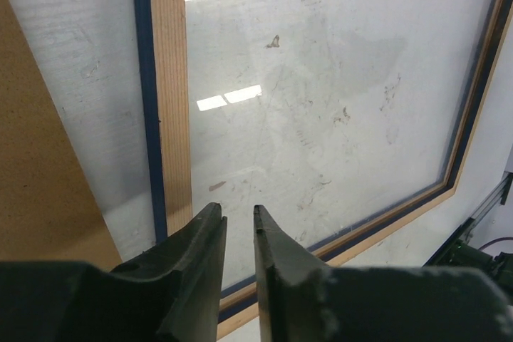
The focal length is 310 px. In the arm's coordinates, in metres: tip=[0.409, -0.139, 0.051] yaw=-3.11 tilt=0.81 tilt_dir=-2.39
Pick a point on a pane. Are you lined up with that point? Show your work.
Pane: pixel (328, 80)
Going straight down, the gripper lands at: (194, 182)
Error right in the picture ≈ 0.111 m
Error up in the picture ≈ 0.052 m
Picture right, in the arm's axes = (cos(yaw), sin(yaw)) = (cos(-3.11), sin(-3.11)) = (-1.000, -0.032)
Picture up, in the arm's axes = (-sin(yaw), cos(yaw)) = (0.032, -1.000)
Move = error right × picture right + error up × picture up = 0.111 × (-1.000, -0.032) + 0.052 × (0.032, -1.000) = (-0.109, -0.056) m
Target = tip + move = (0.409, -0.139) + (-0.109, -0.056) = (0.300, -0.195) m
Length of the move = √((-0.109)² + (-0.056)²) = 0.123 m
Lined up (within 0.02 m)? 0.123 ≥ 0.02, so no
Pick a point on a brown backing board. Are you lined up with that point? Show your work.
Brown backing board: pixel (26, 216)
Going straight down, the gripper lands at: (194, 182)
Error right in the picture ≈ -0.082 m
Error up in the picture ≈ 0.007 m (as if seen from straight overhead; perspective puts the point's pixel below the landing spot)
Picture right, in the arm's axes = (cos(yaw), sin(yaw)) = (cos(-3.11), sin(-3.11)) = (-1.000, -0.032)
Picture up, in the arm's axes = (-sin(yaw), cos(yaw)) = (0.032, -1.000)
Move = error right × picture right + error up × picture up = -0.082 × (-1.000, -0.032) + 0.007 × (0.032, -1.000) = (0.082, -0.004) m
Target = tip + move = (0.409, -0.139) + (0.082, -0.004) = (0.491, -0.143) m
Length of the move = √(0.082² + (-0.004)²) = 0.082 m
Lined up (within 0.02 m)? 0.082 ≥ 0.02, so no
